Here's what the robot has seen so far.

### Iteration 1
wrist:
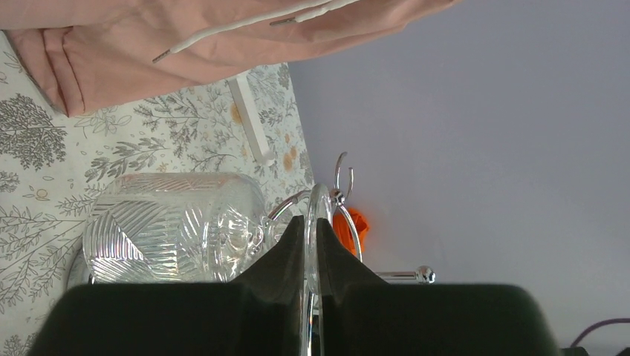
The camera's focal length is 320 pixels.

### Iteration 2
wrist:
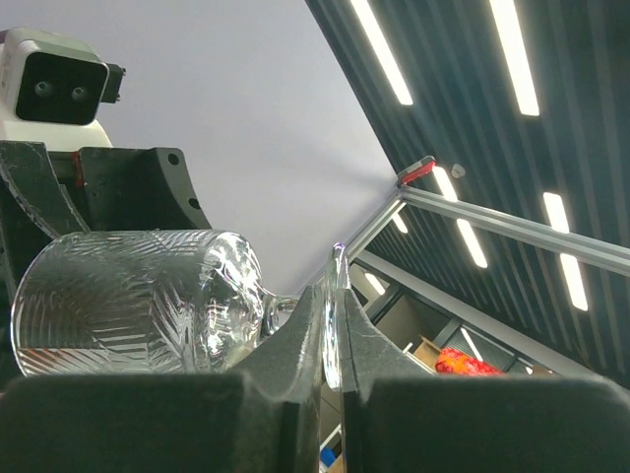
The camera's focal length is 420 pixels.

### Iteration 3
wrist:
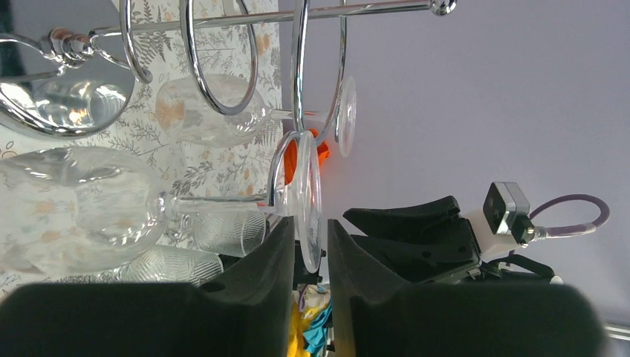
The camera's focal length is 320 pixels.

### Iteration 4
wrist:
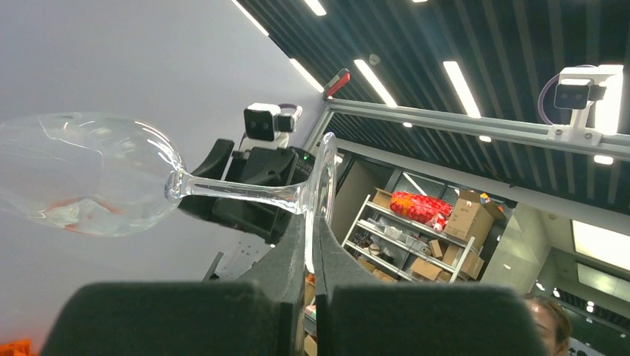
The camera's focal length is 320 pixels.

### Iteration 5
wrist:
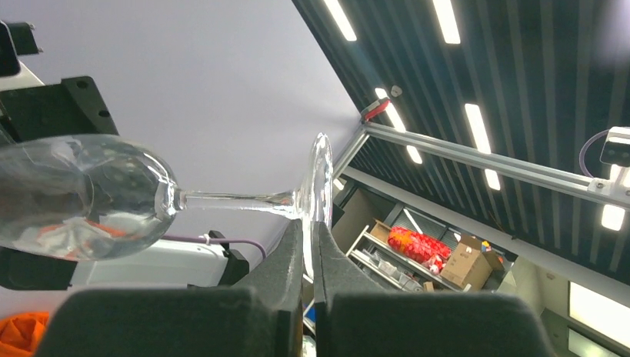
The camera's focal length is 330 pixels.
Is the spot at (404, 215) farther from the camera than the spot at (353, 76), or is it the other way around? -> The spot at (404, 215)
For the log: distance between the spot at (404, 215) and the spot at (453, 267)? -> 138.8 cm
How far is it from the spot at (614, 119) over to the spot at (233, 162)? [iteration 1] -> 74.6 cm
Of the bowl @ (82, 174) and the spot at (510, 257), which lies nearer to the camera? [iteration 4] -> The bowl @ (82, 174)
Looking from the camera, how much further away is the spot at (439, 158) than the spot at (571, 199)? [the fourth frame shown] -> 90.5 cm
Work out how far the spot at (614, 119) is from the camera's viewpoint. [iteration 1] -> 63.0 cm
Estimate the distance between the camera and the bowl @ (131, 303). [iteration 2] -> 14.7 cm
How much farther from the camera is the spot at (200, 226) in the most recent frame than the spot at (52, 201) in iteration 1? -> 53.2 cm
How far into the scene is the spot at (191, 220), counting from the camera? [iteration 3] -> 46.3 cm
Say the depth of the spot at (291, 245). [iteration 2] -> 95.8 cm
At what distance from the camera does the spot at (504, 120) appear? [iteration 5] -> 267.5 cm
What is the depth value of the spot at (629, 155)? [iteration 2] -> 203.6 cm
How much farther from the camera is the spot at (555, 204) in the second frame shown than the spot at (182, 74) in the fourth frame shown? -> 198.3 cm
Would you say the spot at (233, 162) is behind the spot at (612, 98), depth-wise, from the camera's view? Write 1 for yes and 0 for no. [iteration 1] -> 0
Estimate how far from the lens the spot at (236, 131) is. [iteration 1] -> 54.4 cm
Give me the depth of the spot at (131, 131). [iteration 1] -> 36.0 cm
